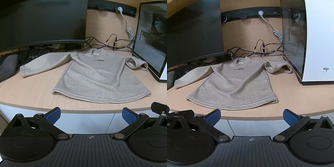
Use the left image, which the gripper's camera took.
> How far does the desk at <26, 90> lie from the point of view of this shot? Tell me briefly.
I'd estimate 29.7cm.
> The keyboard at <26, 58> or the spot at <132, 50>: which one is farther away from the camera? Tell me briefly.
That would be the spot at <132, 50>.
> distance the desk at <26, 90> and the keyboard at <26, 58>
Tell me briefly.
I get 23.6cm.
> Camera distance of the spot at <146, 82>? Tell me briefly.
It's 34.8cm away.
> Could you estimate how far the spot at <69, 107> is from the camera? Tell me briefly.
Estimated at 25.1cm.
